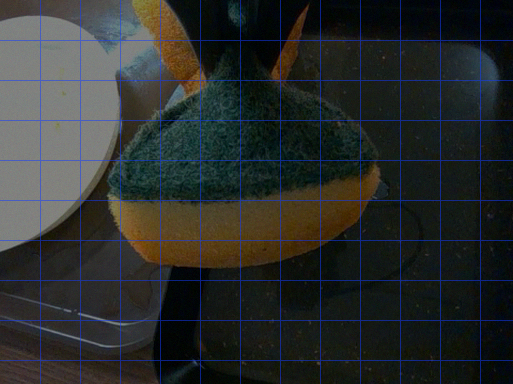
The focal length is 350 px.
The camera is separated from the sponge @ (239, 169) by 2.8 inches.
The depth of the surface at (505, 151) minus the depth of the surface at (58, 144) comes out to -1.4 inches.
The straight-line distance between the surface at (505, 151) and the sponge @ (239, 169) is 8.1 inches.
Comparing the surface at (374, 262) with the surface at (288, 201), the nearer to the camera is the surface at (288, 201).
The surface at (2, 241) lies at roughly 8.7 inches from the camera.
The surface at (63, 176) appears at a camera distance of 9.4 inches.
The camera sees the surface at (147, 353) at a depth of 8.1 inches.
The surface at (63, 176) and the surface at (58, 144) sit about 1.1 inches from each other.
